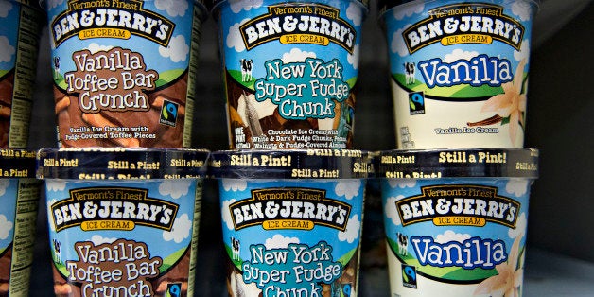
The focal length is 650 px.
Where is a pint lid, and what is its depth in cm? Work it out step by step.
Location: (120, 163)
Opposite edges: (39, 163), (205, 163)
Apparent size = 205 − 39 = 166 px
Real size ≈ 9.8 cm
Distance from the camera = focal length × real size ÷ apparent size = 650 × 9.8 ÷ 166 = 38.4 cm
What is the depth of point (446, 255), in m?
0.399
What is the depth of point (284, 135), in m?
0.405
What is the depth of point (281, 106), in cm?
40.4
